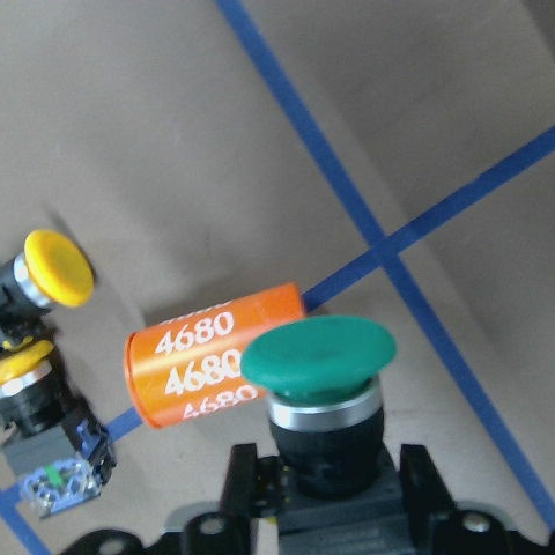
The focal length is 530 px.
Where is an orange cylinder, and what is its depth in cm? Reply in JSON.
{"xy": [209, 364], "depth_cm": 22.8}
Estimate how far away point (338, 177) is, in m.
0.256
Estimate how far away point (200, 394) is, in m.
0.227
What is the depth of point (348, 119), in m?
0.251
